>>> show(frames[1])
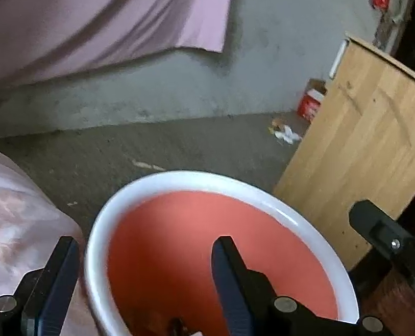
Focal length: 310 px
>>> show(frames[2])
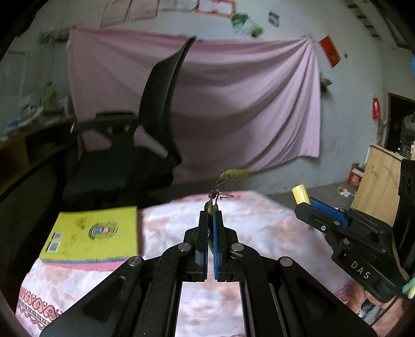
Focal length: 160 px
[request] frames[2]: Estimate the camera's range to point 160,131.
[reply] The depth is 46.7 centimeters.
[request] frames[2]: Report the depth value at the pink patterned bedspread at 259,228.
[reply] 27.6 centimeters or so.
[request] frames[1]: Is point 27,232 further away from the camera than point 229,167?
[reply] nope
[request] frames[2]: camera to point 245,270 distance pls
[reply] That's 6.1 centimeters.
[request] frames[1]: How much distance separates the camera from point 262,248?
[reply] I'd estimate 39.1 centimeters.
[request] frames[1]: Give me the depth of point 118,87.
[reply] I'd estimate 118.5 centimeters.
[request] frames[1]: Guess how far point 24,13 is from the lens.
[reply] 71.1 centimeters.
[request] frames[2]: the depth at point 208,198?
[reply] Looks like 36.5 centimeters.
